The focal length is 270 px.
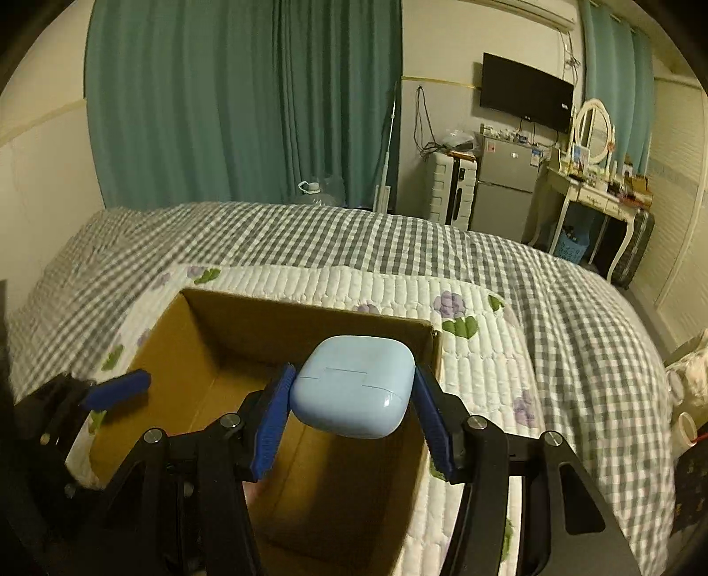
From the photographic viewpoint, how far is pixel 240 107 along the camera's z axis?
1.286 m

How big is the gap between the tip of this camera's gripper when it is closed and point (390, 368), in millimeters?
29

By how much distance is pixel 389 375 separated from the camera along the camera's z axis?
0.336ft

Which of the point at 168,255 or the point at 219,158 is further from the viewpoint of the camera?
the point at 219,158

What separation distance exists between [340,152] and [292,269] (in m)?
1.932

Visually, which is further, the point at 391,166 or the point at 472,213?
the point at 391,166

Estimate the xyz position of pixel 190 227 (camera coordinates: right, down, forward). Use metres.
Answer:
(-0.341, -0.146, 0.483)

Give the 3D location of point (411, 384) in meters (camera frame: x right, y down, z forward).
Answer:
(0.023, 0.035, 0.105)

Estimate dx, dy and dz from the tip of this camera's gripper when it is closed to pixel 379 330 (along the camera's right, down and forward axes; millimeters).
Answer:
(16, -14, 52)

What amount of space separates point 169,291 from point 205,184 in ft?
3.805

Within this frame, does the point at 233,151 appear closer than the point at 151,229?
No

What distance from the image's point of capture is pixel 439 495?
0.592 feet

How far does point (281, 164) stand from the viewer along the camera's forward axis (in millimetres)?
1990

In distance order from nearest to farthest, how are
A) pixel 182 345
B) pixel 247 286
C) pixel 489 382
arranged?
pixel 182 345
pixel 489 382
pixel 247 286

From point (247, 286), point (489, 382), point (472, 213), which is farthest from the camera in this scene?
point (472, 213)

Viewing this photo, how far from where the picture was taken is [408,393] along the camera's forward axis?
101 millimetres

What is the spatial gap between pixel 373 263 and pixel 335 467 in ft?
0.905

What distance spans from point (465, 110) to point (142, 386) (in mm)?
2154

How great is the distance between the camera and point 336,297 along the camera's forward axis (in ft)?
1.125

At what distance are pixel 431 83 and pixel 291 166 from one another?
1.299 meters

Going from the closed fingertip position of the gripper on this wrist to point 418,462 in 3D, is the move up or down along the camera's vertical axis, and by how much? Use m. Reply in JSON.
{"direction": "down", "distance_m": 0.049}

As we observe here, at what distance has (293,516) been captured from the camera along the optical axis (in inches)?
6.85

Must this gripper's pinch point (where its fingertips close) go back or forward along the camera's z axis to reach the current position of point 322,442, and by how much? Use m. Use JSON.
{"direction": "forward", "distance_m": 0.094}

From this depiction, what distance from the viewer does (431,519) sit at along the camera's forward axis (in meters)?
0.165

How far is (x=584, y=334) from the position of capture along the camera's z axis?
261 millimetres

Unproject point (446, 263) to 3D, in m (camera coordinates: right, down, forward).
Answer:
(0.138, -0.051, 0.391)

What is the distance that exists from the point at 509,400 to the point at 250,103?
1990mm
